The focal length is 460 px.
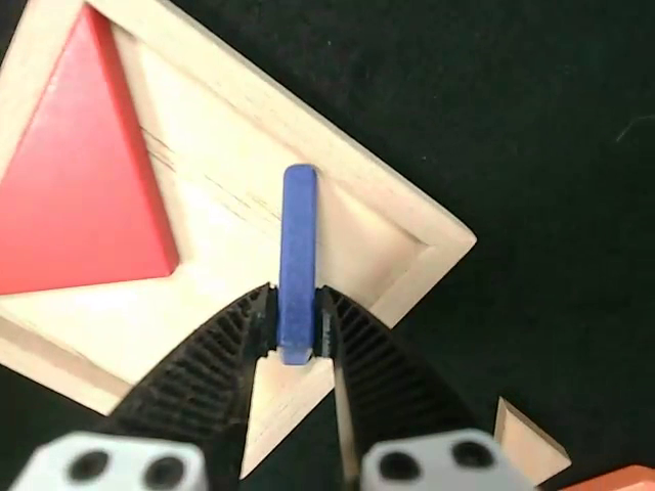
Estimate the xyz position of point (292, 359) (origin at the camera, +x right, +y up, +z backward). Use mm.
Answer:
(-12, -31, -127)

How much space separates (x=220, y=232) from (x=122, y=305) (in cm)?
4.0

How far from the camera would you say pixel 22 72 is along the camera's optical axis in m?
0.108

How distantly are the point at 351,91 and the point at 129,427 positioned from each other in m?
0.086

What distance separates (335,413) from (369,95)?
0.339 ft

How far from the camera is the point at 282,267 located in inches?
4.74

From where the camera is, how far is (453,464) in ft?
0.244

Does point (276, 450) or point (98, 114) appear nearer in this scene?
point (98, 114)

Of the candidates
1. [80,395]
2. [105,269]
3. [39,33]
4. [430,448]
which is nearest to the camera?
[430,448]

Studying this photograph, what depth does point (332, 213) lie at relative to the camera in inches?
4.91

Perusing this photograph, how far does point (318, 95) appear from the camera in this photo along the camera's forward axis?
112 mm

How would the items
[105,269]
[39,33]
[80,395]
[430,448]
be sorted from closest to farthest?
[430,448], [39,33], [105,269], [80,395]

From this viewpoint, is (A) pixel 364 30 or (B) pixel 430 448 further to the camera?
(A) pixel 364 30

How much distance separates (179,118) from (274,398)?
9.1 centimetres

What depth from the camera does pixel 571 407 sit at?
15.4cm

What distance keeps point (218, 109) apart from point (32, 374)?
0.106 meters

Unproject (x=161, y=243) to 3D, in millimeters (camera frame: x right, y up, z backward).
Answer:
(-47, 1, -125)

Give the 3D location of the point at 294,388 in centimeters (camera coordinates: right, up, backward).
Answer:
(-1.4, -4.6, -14.8)

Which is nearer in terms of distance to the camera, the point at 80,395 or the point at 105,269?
the point at 105,269

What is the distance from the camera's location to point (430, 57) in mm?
109

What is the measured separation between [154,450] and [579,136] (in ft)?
0.383

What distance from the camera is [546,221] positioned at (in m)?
0.126

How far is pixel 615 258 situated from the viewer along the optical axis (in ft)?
0.429
